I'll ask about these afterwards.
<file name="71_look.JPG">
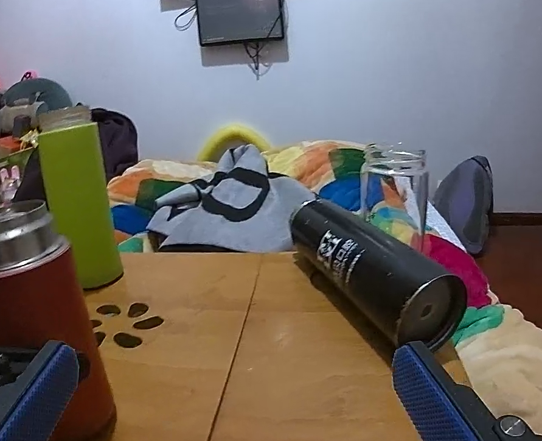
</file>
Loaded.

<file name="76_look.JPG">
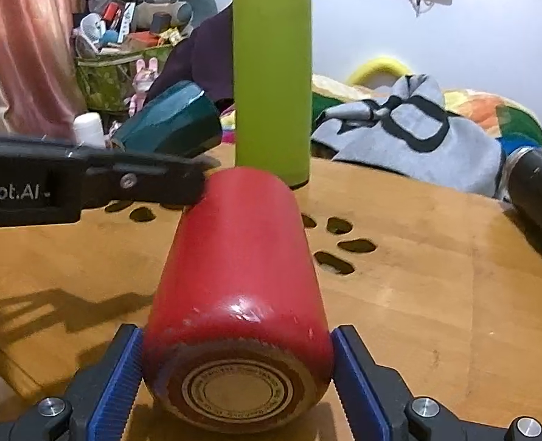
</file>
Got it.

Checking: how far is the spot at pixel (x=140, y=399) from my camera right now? 5.1 in
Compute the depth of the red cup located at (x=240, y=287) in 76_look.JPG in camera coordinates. 3.9 in
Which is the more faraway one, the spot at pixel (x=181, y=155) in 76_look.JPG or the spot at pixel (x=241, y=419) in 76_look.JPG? the spot at pixel (x=181, y=155) in 76_look.JPG
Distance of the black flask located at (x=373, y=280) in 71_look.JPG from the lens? 9.9 in
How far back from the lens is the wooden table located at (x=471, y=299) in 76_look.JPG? 7.5 in
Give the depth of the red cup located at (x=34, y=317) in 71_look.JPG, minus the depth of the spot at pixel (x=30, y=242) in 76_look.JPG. -3.6 in
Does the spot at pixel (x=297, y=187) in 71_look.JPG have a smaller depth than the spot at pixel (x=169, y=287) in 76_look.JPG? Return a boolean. false
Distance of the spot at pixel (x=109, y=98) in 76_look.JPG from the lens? 69.4 in
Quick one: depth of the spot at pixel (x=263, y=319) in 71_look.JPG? 11.6 in
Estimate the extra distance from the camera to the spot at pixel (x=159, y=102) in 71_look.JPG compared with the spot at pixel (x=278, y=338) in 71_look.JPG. 61.0 in
